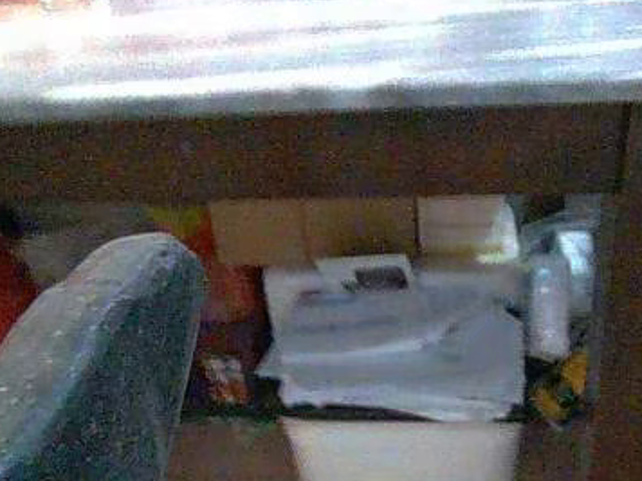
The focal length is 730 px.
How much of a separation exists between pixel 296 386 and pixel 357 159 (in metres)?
0.469

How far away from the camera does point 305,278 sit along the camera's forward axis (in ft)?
3.564

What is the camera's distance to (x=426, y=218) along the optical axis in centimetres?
107.6

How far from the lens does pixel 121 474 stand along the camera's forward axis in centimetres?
7.7

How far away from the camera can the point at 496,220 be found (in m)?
1.074

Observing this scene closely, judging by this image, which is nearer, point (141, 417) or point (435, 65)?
point (141, 417)

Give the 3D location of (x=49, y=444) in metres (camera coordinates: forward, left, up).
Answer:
(0.064, 0.023, -0.017)

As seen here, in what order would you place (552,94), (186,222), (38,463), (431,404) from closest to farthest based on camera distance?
(38,463), (552,94), (431,404), (186,222)

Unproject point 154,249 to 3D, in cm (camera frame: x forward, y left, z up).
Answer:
(9.3, 2.0, -0.1)

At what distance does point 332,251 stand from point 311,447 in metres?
0.290

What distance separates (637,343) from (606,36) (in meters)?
0.245

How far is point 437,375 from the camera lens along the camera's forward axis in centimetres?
89.9

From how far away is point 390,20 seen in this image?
645mm

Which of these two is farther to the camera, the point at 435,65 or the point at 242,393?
the point at 242,393

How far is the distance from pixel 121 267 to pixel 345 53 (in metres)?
0.487

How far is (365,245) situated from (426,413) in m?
0.295

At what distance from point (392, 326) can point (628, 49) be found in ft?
1.779

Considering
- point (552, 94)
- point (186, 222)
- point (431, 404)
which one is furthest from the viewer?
point (186, 222)

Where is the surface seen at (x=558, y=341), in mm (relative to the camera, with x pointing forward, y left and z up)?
(981, -326, -138)

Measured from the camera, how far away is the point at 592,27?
0.576 meters

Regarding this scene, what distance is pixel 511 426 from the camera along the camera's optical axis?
891mm

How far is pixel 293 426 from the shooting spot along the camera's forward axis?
0.948 m

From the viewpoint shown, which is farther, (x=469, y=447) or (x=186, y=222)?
(x=186, y=222)
